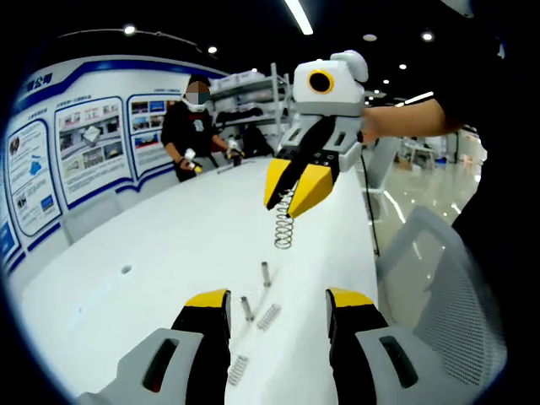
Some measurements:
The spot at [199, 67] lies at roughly 2246 millimetres from the camera.
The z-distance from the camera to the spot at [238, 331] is 235 millimetres.
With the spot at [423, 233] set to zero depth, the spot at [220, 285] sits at 90 millimetres.
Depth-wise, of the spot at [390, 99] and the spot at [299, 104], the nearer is the spot at [299, 104].
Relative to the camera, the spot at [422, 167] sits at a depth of 3585 millimetres.
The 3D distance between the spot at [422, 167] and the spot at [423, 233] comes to 5154 millimetres.
